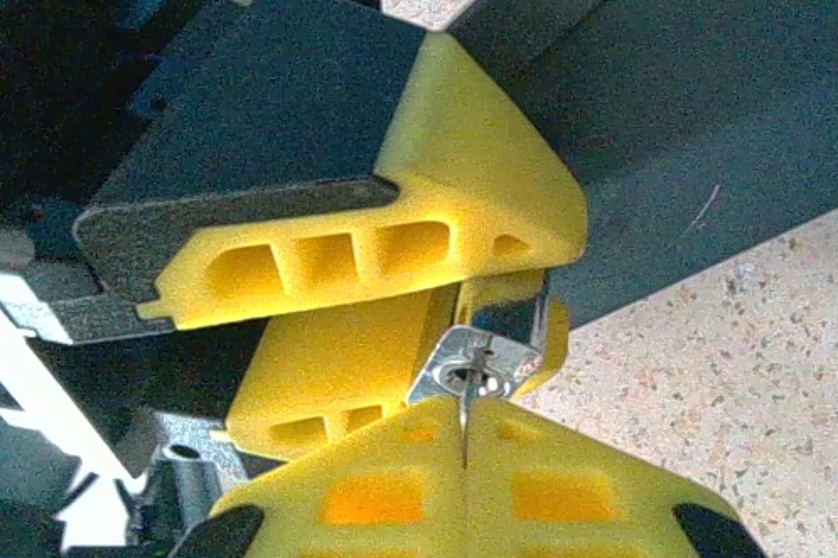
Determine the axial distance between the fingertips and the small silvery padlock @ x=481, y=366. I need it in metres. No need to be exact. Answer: approx. 0.01 metres
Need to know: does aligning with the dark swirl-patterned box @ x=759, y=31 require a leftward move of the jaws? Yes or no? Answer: no
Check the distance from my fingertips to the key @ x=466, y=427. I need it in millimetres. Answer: approx. 14 millimetres
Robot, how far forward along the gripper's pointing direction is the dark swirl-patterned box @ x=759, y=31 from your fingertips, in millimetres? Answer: approx. 39 millimetres
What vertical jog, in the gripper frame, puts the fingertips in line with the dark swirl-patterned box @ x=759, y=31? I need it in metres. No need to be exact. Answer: up: 0.05 metres
